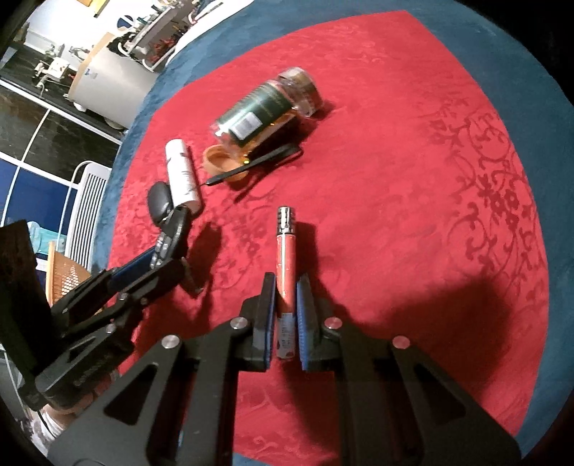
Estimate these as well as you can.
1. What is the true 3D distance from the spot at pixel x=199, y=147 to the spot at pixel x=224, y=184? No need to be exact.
0.07 m
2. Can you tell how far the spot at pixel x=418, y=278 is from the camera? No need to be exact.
0.10 m
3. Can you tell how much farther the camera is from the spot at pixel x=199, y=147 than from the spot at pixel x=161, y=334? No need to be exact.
0.04 m
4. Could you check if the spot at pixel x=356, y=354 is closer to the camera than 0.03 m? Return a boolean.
False
